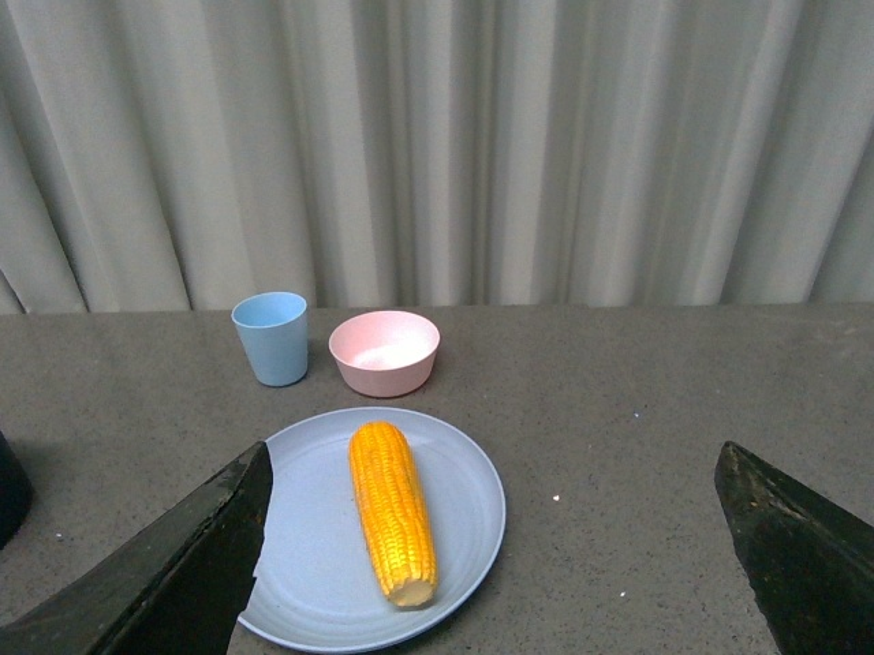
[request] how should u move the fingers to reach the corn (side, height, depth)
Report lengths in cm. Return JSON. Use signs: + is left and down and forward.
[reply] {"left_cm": 4.3, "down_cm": 22.6, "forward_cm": 20.2}
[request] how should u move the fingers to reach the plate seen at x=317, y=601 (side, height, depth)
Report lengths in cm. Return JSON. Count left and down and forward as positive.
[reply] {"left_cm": 9.0, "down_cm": 27.0, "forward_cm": 15.0}
